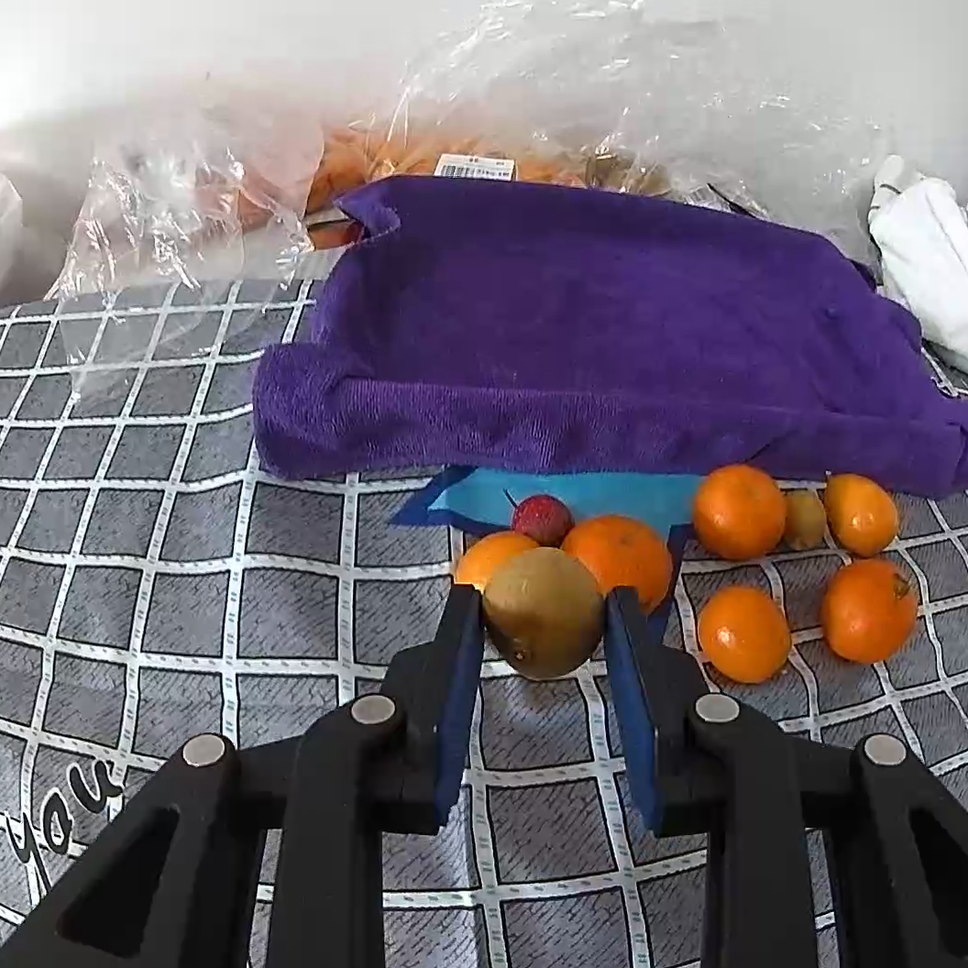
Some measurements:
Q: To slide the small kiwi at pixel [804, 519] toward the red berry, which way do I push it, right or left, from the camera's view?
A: left
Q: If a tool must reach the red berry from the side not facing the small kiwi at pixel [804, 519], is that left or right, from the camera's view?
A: left
